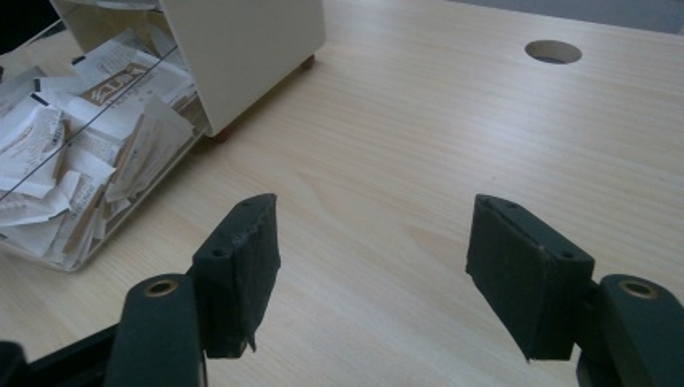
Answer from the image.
**Give me the depth of the tray at pixel column 50, row 252.**
18.9 centimetres

**Distance, the tray at pixel column 50, row 252 to point column 350, row 86?**
24.7 centimetres

**Along the viewing direction, how far away is point column 533, row 144?**
25.2 centimetres

**which is deeper point column 189, row 192 or point column 476, row 33**
point column 476, row 33

**Compared with point column 442, row 324, is point column 97, row 26 farther from the camera? Yes or no?**
yes

**Give the depth of point column 375, row 31 relative to the camera.**
39.0 centimetres

**Tell me the distance from the camera to point column 350, row 86.**
31.8 centimetres

